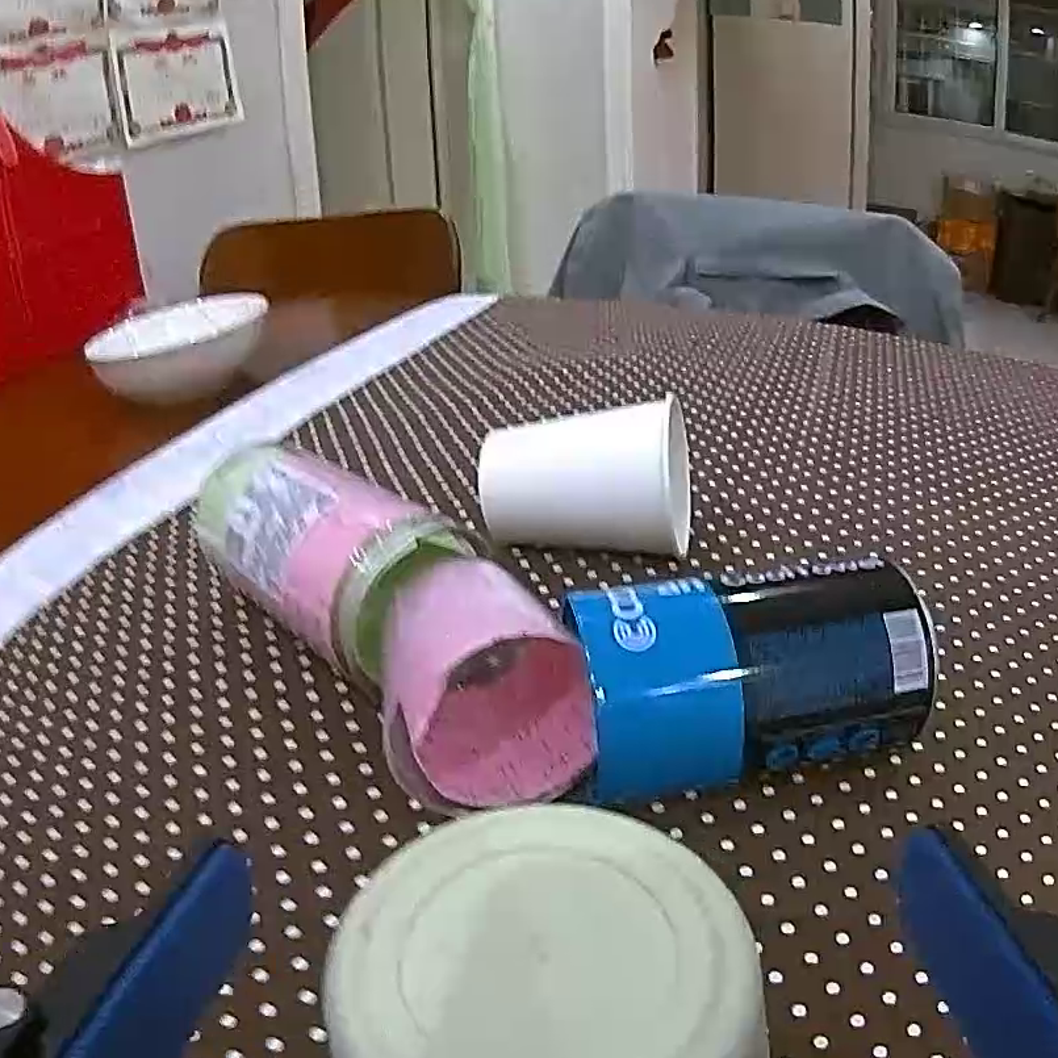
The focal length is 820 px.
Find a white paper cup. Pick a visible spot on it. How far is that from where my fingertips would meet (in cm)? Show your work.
Where the fingertips would meet: pixel (580, 835), depth: about 12.9 cm
White paper cup: pixel (588, 481), depth: about 33.6 cm
Forward = object depth - fingertip depth = 33.6 - 12.9 = 20.7 cm
Right of the fingertips: about 0.5 cm
Down from the fingertips: about -9.0 cm
Distance = sqrt(forward^2 + right^2 + down^2) = sqrt(20.7^2 + 0.5^2 + (-9.0)^2) = 22.6 cm
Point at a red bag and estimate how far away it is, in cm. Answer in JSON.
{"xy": [19, 262], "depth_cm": 69.0}
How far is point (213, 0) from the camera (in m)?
1.013
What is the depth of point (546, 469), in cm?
34.3
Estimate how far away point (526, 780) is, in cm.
24.9
